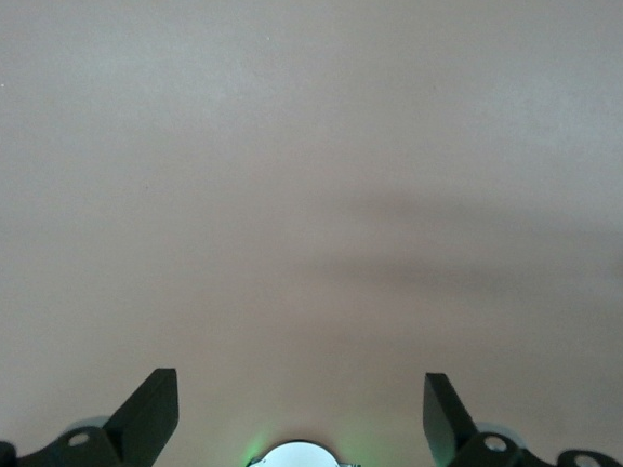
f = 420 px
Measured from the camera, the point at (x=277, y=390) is 70.2 cm away.
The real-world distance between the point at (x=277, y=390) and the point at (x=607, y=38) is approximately 72.7 cm.
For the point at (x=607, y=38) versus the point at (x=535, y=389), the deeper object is the point at (x=535, y=389).
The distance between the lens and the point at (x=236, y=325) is 67.3 cm.
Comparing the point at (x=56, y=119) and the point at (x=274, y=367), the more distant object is the point at (x=274, y=367).
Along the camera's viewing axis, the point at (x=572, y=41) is 56.9 cm out.
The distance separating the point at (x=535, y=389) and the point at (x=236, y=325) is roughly 52.3 cm.
